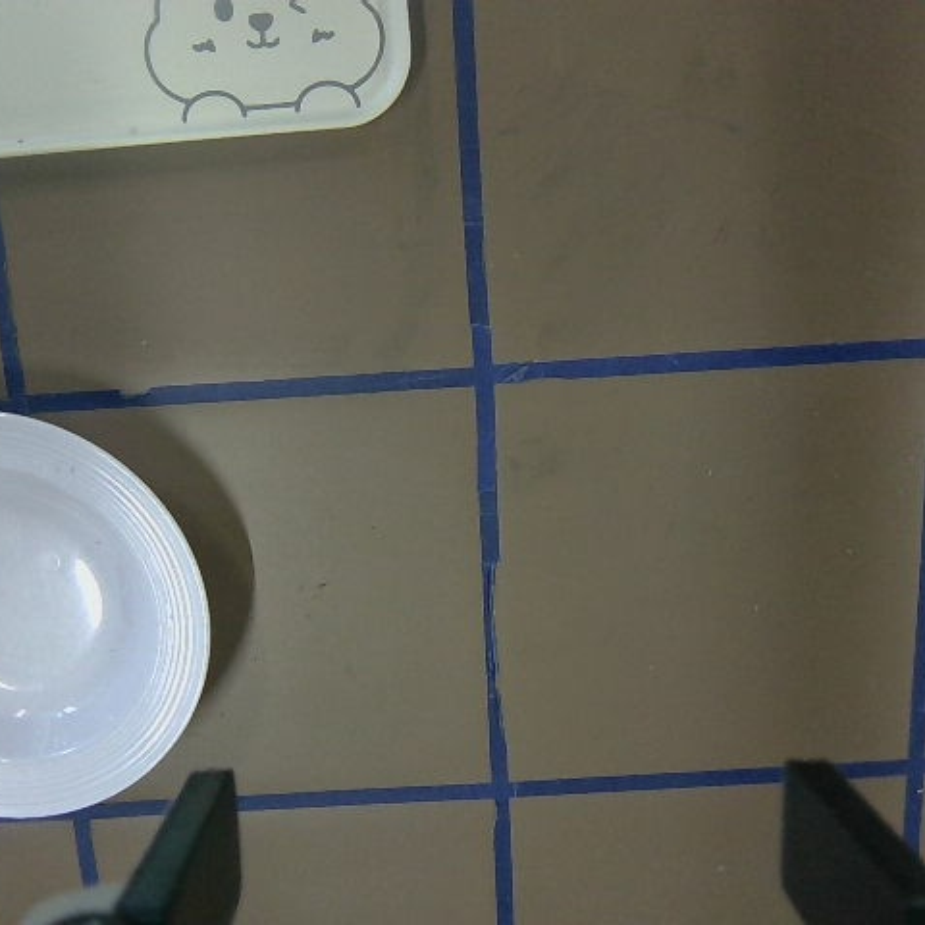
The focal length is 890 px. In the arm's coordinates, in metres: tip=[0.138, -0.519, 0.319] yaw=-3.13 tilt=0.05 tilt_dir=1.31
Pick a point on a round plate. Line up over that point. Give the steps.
Round plate: at (16, 634)
Where the gripper would land: (470, 485)
Gap right in the image ~ -0.249 m
Gap up in the image ~ -0.078 m
Image right, in the arm's axes = (cos(yaw), sin(yaw)) = (cos(-3.13), sin(-3.13)) = (-1.000, -0.012)
Image up, in the arm's axes = (-sin(yaw), cos(yaw)) = (0.012, -1.000)
Move = gap right * image right + gap up * image up = -0.249 * (-1.000, -0.012) + (-0.078) * (0.012, -1.000) = (0.248, 0.081) m
Target = tip + move = (0.138, -0.519) + (0.248, 0.081) = (0.386, -0.438) m
Distance to move = sqrt(0.248**2 + 0.081**2) = 0.261 m
Lined up before moving (within 0.02 m)? 0.261 >= 0.02, so no
